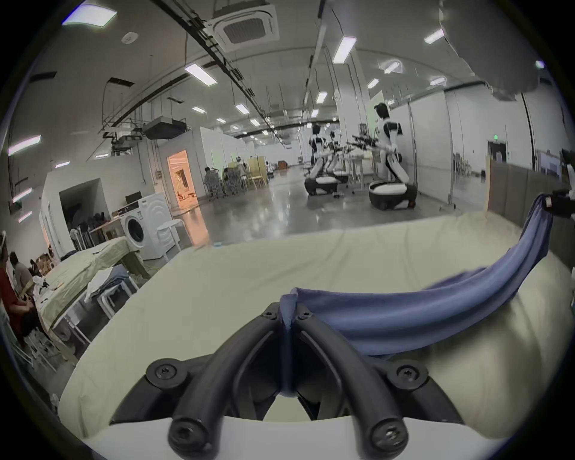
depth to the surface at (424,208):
2.01 m
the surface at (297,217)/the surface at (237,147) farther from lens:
The surface at (237,147)
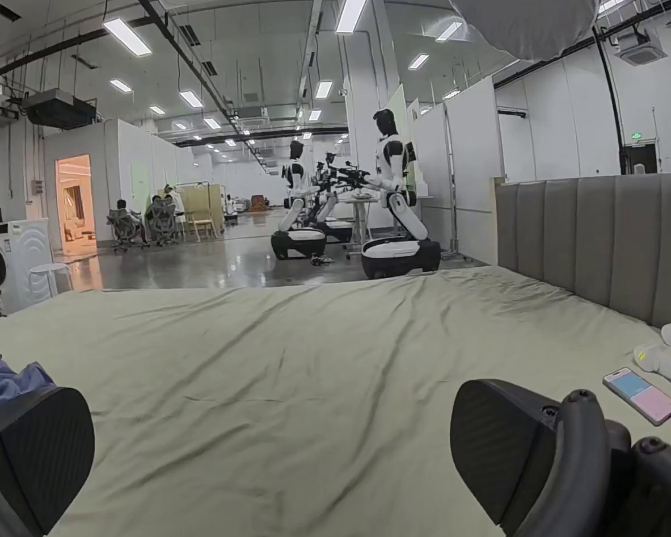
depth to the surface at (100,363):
0.57 m
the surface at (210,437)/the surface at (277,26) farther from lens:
The surface at (277,26)
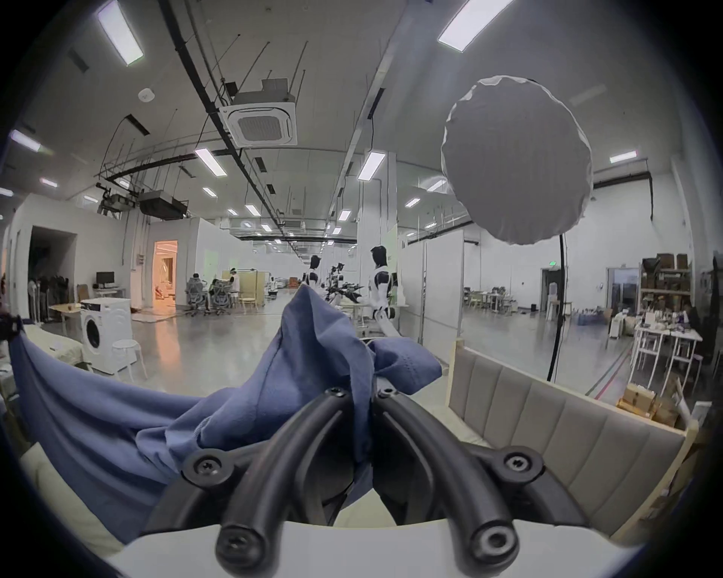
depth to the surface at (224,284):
5.67 m
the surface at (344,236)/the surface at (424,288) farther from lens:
The surface at (344,236)
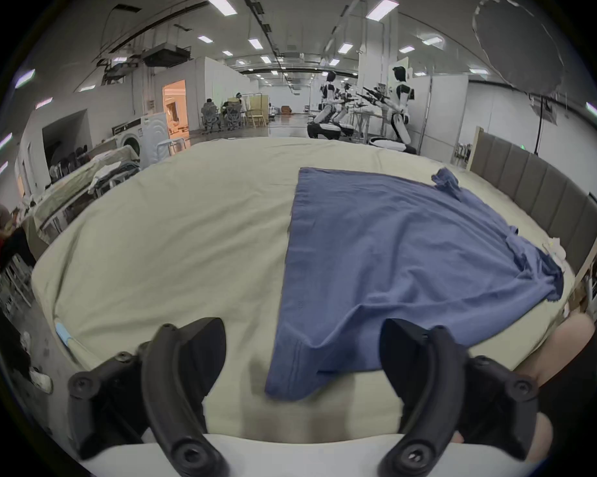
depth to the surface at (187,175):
0.45 m
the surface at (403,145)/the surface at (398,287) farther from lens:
The surface at (403,145)
